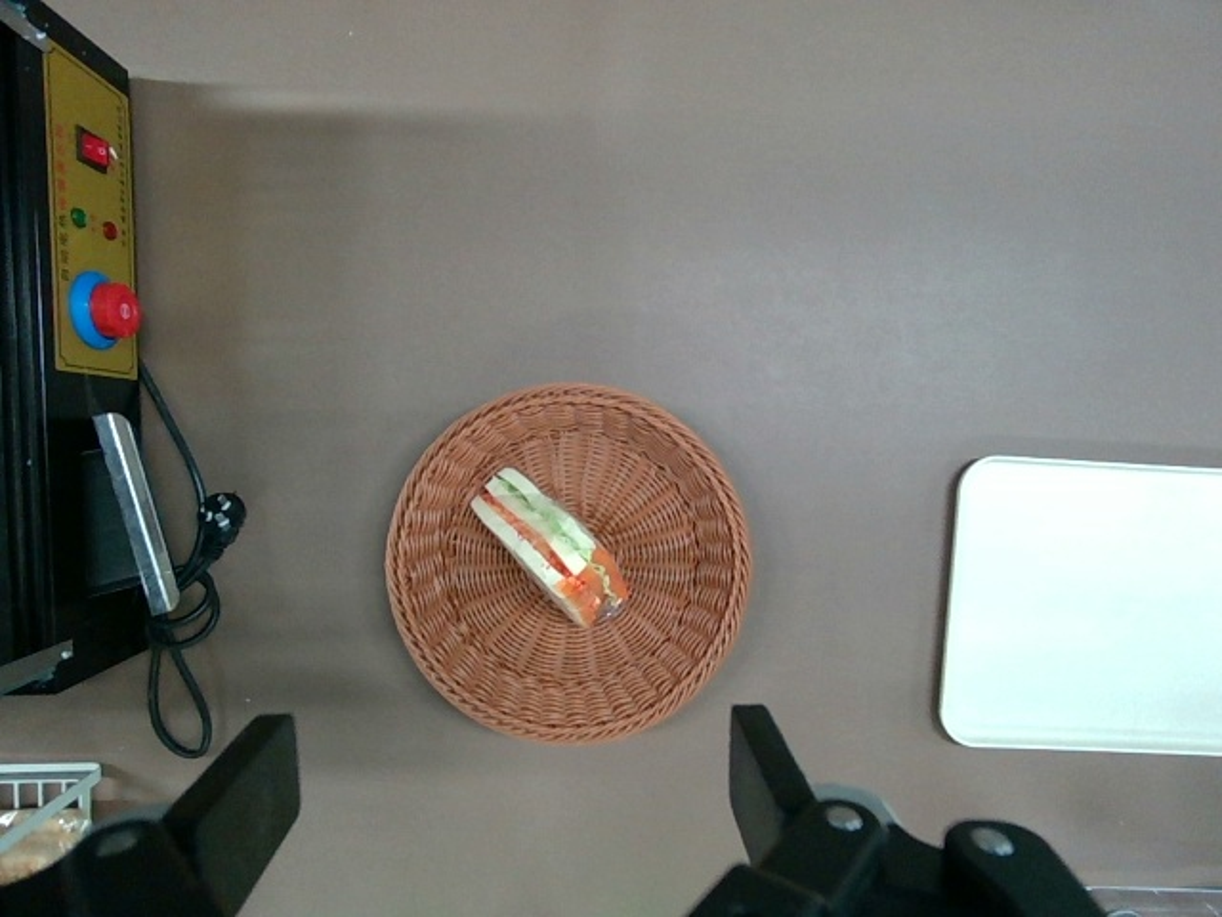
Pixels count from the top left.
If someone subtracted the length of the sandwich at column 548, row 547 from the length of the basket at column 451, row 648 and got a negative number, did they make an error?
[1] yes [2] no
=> 1
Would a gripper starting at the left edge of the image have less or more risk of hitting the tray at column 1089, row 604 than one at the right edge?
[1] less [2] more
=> 1
